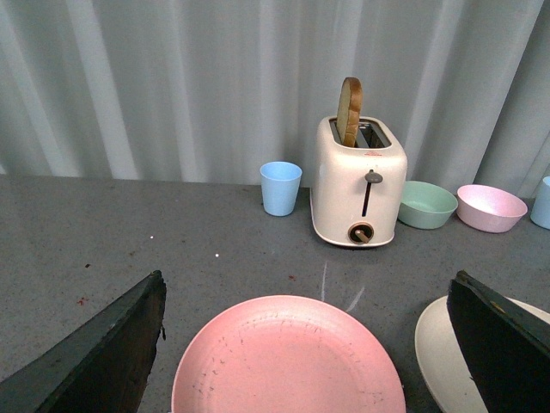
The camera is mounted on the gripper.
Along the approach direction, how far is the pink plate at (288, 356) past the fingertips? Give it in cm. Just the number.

18.5

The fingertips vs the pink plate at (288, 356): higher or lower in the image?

higher

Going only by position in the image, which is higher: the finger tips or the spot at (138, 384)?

the finger tips

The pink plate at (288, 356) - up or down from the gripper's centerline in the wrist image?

down

